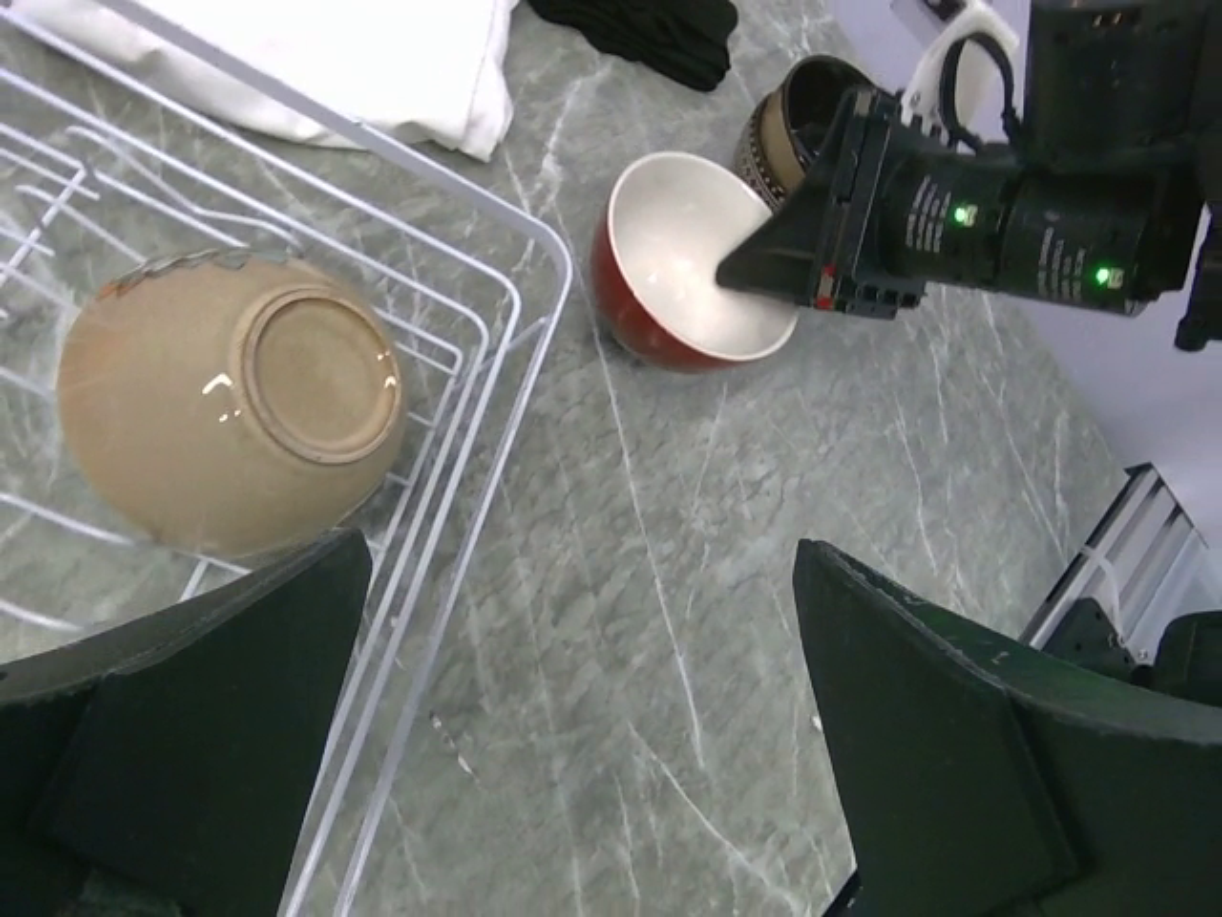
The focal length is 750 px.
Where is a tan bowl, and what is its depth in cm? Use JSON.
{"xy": [231, 386], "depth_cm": 22.2}
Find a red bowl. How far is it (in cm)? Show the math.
Pixel: (676, 214)
Endpoints: (654, 156), (713, 367)
Size in pixels = sqrt((713 - 654)^2 + (367 - 156)^2) = 219 px
Physical size ≈ 11.4 cm
Depth = focal length * physical size / size in pixels = 750 * 11.4 / 219 = 39.0 cm
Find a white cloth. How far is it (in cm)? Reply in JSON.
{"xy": [392, 65], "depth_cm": 38.3}
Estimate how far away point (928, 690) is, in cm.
8.6
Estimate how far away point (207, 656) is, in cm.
9.3
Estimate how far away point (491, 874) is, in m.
0.32
